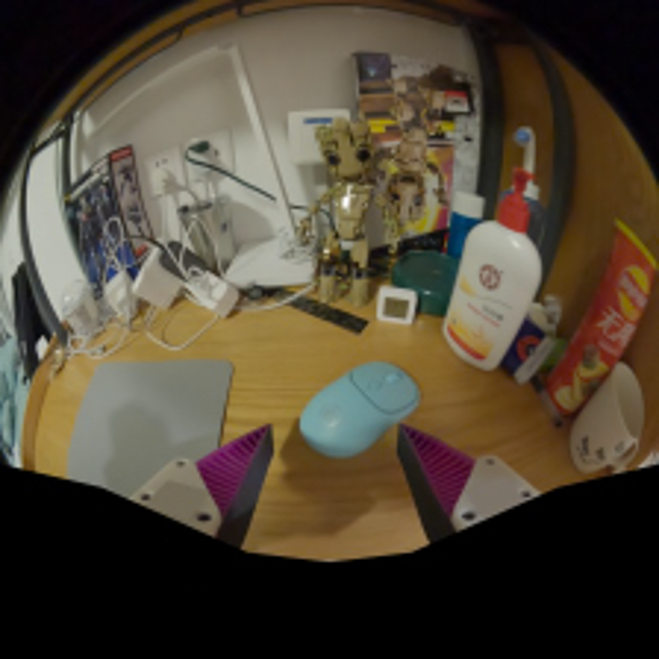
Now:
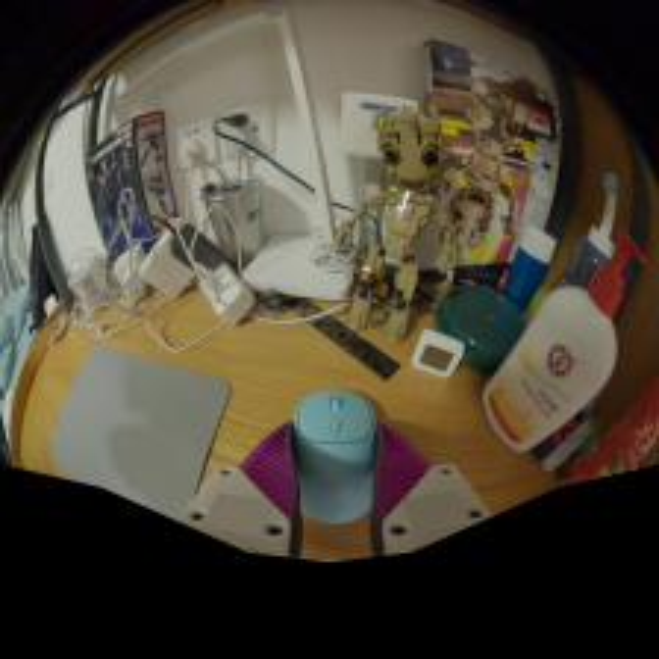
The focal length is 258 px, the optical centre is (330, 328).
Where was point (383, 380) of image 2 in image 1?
[357, 335]
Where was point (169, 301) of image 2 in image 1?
[161, 313]
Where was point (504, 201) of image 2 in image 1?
[433, 177]
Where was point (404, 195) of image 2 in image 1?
[347, 188]
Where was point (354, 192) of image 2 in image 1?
[307, 194]
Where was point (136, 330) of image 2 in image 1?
[136, 342]
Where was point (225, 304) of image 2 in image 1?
[215, 300]
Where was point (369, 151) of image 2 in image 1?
[314, 158]
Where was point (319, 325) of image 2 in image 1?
[295, 304]
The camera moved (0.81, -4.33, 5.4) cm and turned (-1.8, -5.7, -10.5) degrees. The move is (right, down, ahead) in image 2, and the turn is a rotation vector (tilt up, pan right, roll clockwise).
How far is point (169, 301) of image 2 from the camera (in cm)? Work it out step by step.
Same point in image 1: (161, 313)
Lens distortion: too large to triangulate
Estimated depth ≈ 32.4 cm
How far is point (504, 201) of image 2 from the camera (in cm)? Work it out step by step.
Same point in image 1: (433, 177)
Lens distortion: too large to triangulate
Estimated depth ≈ 23.3 cm
